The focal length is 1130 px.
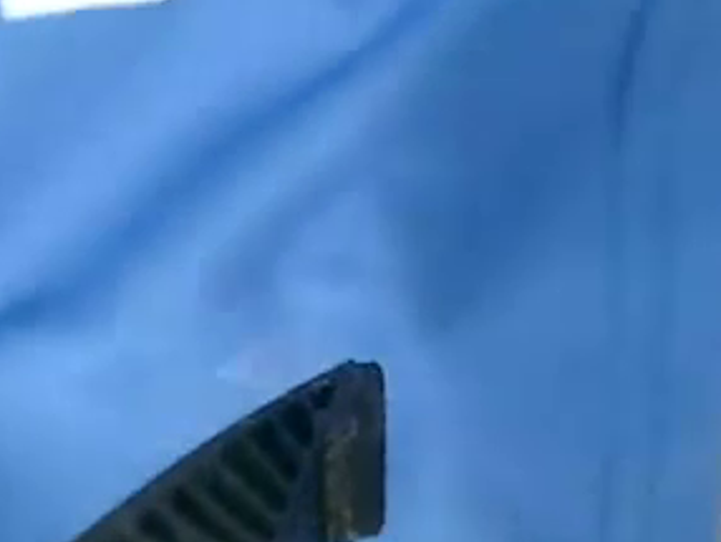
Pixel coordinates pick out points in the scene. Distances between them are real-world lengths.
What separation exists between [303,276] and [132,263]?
25 millimetres

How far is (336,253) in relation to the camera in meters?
0.16

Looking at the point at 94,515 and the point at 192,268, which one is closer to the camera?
the point at 192,268

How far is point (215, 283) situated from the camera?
0.17 m

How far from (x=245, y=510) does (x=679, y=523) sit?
0.310 feet

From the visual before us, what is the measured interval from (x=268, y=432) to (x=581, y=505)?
7.6 cm

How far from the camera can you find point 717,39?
14.2cm

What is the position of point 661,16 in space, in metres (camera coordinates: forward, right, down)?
(0.141, 0.038, -0.033)

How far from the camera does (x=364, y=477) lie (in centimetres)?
12.4

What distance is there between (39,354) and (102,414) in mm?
13

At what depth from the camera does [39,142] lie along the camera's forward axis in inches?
6.28

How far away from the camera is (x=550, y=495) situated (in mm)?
178

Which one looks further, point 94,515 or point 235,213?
point 94,515

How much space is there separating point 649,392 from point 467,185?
1.70 inches

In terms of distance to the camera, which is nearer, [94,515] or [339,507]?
[339,507]

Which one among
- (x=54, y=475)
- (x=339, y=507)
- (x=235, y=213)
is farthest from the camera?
(x=54, y=475)

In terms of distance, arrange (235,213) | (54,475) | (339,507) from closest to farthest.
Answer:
1. (339,507)
2. (235,213)
3. (54,475)

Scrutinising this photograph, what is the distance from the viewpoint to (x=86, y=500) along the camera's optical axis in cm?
18.7

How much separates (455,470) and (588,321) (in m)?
0.03

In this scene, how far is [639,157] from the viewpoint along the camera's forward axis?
151mm

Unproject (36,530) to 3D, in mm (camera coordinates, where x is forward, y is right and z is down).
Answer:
(191, -51, 41)

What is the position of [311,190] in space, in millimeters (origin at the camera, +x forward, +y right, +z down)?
(158, -7, -11)

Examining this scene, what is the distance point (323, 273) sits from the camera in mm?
164
